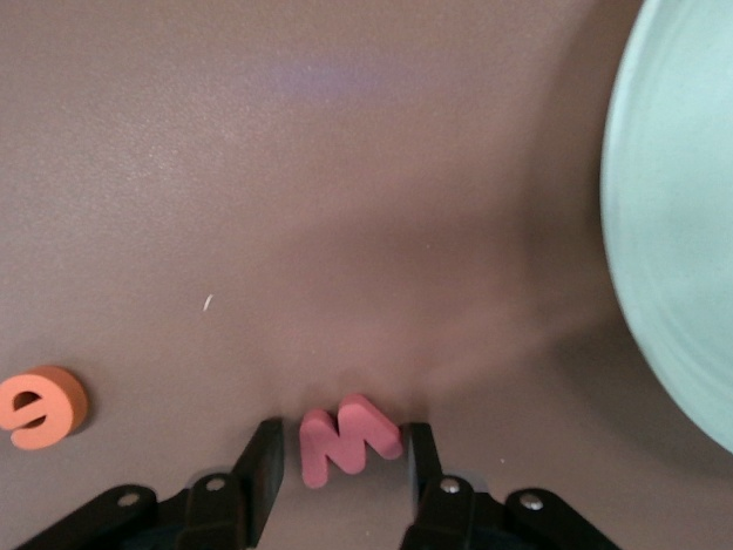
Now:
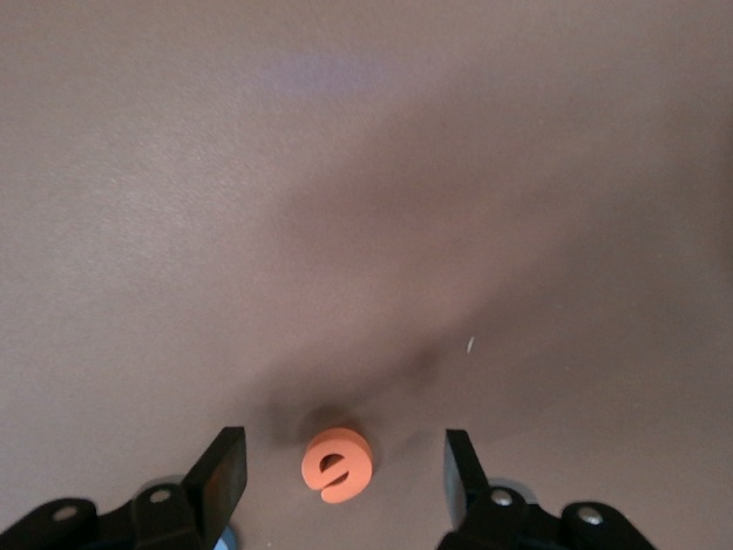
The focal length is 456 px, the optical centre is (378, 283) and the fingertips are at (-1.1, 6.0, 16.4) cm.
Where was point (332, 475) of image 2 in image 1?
[27, 416]
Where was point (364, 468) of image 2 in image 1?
[64, 415]
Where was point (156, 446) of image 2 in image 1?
out of view
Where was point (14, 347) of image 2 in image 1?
out of view
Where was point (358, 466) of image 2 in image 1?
[57, 411]
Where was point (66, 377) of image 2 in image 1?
out of view
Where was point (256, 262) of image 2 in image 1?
out of view
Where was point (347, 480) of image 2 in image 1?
[43, 425]
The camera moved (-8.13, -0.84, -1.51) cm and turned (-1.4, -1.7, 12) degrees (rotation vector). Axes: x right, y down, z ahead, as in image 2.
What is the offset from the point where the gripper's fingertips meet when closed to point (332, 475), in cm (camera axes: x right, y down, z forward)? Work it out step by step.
In image 1: (27, 416)
Lens distortion: small
Corrected for the turn = (27, 416) rotated by (1.4, 1.7, -12) degrees = (84, 468)
Disparity in x = 84 - 332 = -248 px
Pixels from centre = 84 - 378 = -294 px
Depth = (focal length · move right - pixels from centre · move ahead) / disparity = (456 · (-8.13) - (-294) · (-1.51)) / (-248) = (-3707.28 - 443.94) / (-248) = -4151.22 / (-248) = 16.7 cm
Right of the camera = (x - centre x) · depth / focal length = (332 - 378) · 16.7 / 456 = -1.7 cm
Down from the camera = (y - centre y) · depth / focal length = (475 - 283) · 16.7 / 456 = 7.0 cm
From the fingertips = (right, down, depth) - fingertips = (-1.7, 7.0, 16.7) - (-1.1, 6.0, 16.4) = (-0.6, 1.0, 0.3) cm
Would the fingertips close on that exact spot? maybe
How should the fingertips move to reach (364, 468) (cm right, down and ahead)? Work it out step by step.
In image 1: (64, 415)
Lens distortion: small
Corrected for the turn = (64, 415) rotated by (1.4, 1.7, -12) degrees = (118, 460)
Disparity in x = 118 - 364 = -246 px
Pixels from centre = 118 - 378 = -260 px
Depth = (focal length · move right - pixels from centre · move ahead) / disparity = (456 · (-8.13) - (-260) · (-1.51)) / (-246) = (-3707.28 - 392.6) / (-246) = -4099.88 / (-246) = 16.7 cm
Right of the camera = (x - centre x) · depth / focal length = (364 - 378) · 16.7 / 456 = -0.5 cm
Down from the camera = (y - centre y) · depth / focal length = (468 - 283) · 16.7 / 456 = 6.8 cm
From the fingertips = (right, down, depth) - fingertips = (-0.5, 6.8, 16.7) - (-1.1, 6.0, 16.4) = (0.6, 0.8, 0.3) cm
Would the fingertips close on that exact spot? yes
